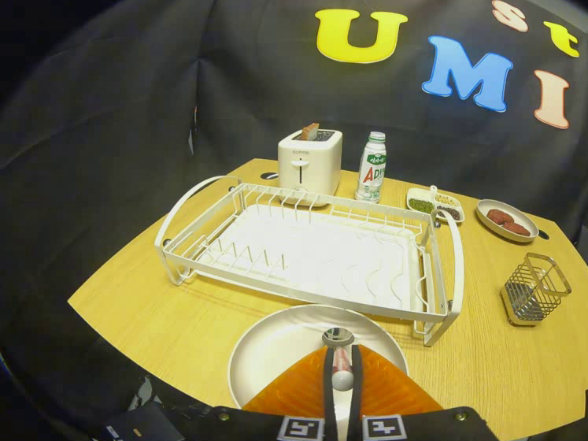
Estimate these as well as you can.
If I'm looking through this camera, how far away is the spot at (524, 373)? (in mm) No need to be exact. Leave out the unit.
167
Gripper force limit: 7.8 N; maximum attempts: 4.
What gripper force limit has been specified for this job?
7.8 N
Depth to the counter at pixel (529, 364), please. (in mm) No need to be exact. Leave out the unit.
176
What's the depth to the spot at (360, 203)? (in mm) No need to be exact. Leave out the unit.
443
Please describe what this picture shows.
A gripper holding a utensil is positioned over a pale plate on a wooden table, with a white dish rack, a toaster, a bottle and other kitchen items beyond it, and colourful letters on a dark backdrop.
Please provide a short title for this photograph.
A robot gripper works at a table set with a dish rack and kitchen items.
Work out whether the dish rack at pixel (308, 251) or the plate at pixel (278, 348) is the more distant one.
dish rack
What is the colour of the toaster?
White
